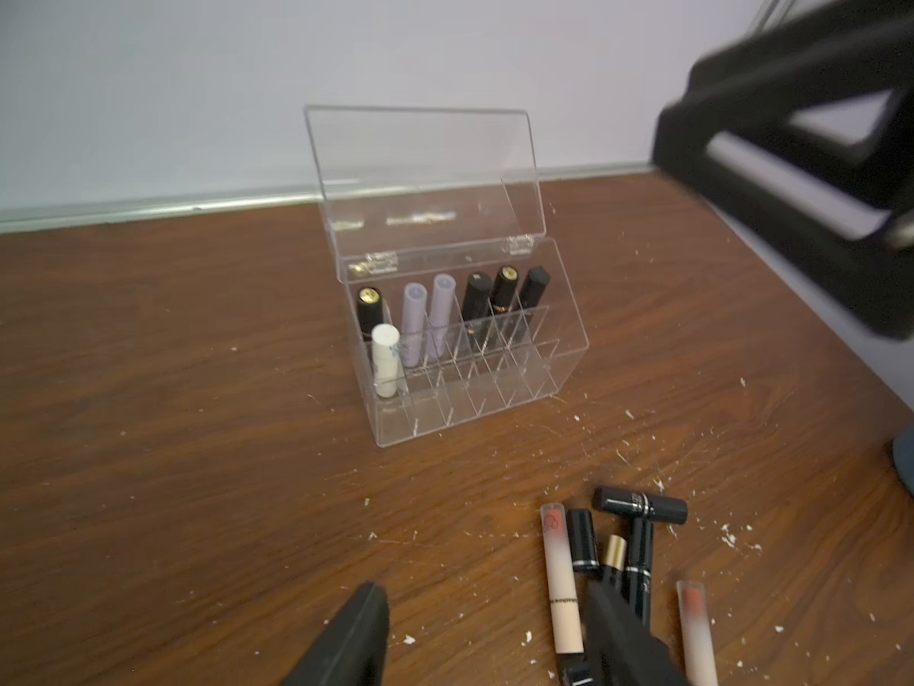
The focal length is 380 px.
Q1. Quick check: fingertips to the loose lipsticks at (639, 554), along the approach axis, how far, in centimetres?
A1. 14.2 centimetres

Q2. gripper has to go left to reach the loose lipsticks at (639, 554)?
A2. no

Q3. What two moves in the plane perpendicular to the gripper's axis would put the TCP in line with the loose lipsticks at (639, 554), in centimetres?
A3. right by 12.0 centimetres, then down by 16.1 centimetres

